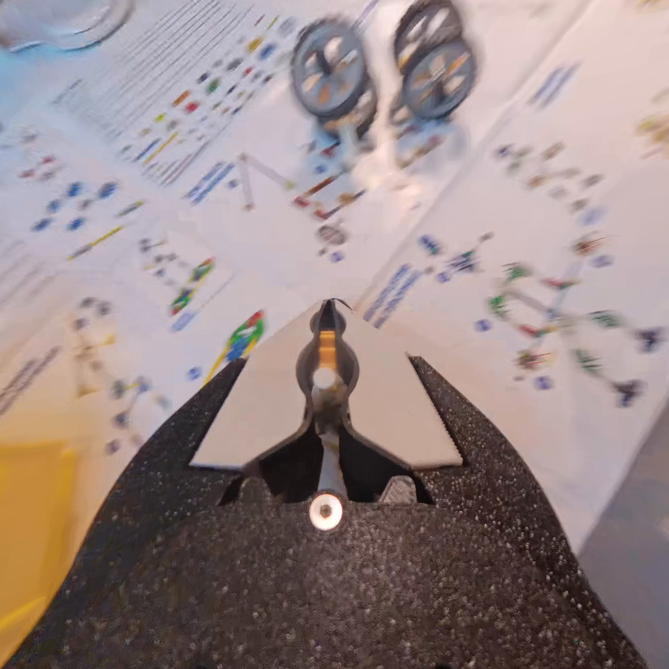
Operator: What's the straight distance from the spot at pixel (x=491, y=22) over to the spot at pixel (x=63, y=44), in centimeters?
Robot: 33.2 cm
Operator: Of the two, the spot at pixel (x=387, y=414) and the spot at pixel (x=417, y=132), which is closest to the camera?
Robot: the spot at pixel (x=387, y=414)
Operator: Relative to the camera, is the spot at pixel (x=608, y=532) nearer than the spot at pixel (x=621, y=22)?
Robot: yes
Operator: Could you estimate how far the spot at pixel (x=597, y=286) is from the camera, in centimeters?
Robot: 14.7 cm
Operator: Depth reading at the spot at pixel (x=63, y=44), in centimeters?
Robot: 22.7 cm
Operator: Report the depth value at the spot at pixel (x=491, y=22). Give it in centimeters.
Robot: 19.8 cm
